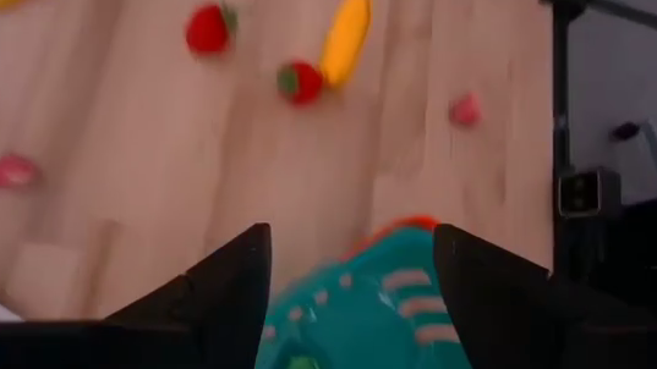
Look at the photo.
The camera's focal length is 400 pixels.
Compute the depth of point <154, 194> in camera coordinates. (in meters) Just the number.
0.325

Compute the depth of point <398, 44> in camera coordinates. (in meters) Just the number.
0.409

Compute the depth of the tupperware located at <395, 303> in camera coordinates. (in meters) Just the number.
0.349

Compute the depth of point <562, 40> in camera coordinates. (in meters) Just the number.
0.466

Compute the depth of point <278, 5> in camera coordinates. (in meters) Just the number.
0.385

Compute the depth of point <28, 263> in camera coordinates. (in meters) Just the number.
0.293

